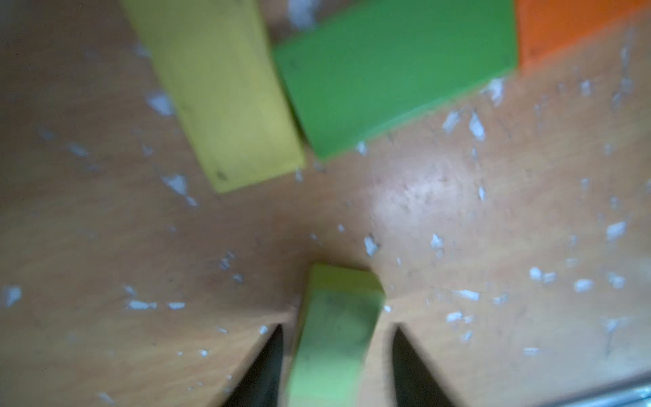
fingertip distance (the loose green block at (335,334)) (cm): 1.2
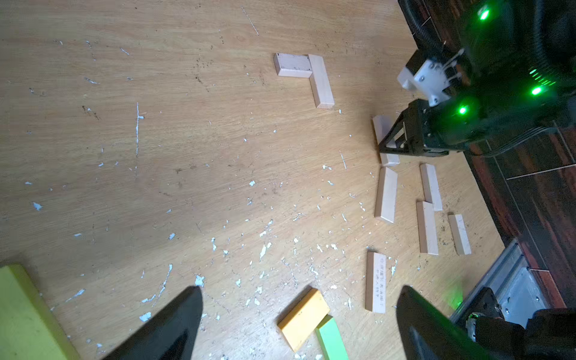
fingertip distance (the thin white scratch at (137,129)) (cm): 23.8
